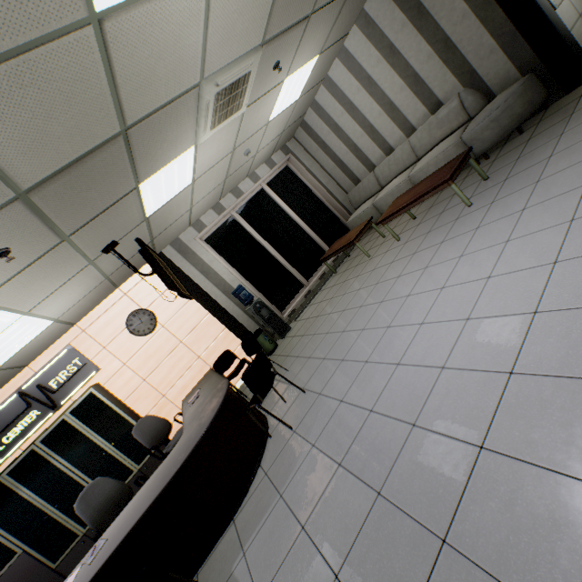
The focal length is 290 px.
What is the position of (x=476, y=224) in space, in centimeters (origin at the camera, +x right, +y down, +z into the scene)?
(224, -81, 353)

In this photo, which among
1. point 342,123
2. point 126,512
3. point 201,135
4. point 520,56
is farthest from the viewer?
point 342,123

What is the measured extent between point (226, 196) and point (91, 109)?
5.04 metres

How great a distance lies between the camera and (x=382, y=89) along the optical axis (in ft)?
19.1

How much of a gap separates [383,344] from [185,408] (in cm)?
351

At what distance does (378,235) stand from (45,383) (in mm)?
7330

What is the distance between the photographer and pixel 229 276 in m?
6.86

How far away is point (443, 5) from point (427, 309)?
4.86m

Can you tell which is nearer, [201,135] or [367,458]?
[367,458]

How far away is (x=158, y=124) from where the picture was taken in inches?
119

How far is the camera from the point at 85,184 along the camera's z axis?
282cm

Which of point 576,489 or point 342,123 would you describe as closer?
point 576,489

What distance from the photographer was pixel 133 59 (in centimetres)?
220

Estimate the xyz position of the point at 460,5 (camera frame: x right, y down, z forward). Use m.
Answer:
(2.52, -4.25, 4.32)

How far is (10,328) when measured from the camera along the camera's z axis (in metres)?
3.76

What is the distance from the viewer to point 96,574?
7.93 feet

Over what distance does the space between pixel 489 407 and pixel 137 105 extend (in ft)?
11.7

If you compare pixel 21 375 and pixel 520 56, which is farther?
pixel 21 375

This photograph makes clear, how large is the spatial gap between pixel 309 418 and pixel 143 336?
4.26 meters

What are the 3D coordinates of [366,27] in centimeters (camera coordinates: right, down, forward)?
(137, -474, 524)

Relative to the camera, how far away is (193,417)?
3926 mm

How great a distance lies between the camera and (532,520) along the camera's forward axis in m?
1.22

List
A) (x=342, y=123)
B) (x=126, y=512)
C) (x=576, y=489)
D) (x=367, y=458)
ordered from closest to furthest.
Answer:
(x=576, y=489) < (x=367, y=458) < (x=126, y=512) < (x=342, y=123)
